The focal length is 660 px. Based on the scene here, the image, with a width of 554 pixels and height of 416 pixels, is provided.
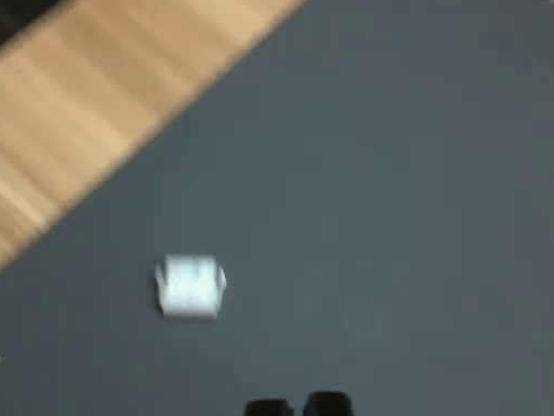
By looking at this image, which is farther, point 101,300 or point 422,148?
point 422,148

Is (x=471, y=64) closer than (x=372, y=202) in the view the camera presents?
No

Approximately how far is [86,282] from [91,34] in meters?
0.140

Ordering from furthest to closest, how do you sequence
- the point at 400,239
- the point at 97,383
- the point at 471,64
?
1. the point at 471,64
2. the point at 400,239
3. the point at 97,383

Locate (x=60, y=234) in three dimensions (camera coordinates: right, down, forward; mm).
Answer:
(-103, 12, 317)

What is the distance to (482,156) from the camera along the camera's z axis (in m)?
0.360

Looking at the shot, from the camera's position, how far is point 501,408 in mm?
311

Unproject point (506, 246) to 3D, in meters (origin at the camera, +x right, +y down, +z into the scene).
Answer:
(0.116, 0.019, 0.342)

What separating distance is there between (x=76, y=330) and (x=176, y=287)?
0.159 ft

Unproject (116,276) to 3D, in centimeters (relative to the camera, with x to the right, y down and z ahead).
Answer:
(-7.5, 3.2, 31.3)

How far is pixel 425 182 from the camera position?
350mm

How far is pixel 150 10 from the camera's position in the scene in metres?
0.374

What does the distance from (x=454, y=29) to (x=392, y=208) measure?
0.125 meters

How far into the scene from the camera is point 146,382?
297mm

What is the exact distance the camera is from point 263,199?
1.103ft

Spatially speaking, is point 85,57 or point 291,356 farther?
point 85,57

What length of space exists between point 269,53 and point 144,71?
7.0cm

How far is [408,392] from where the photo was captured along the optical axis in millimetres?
309

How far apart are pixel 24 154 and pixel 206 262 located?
108 mm

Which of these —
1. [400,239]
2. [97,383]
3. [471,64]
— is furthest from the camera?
[471,64]

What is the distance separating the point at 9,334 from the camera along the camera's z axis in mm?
298

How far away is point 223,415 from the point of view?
295 millimetres

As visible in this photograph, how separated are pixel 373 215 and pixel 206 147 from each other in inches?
3.65
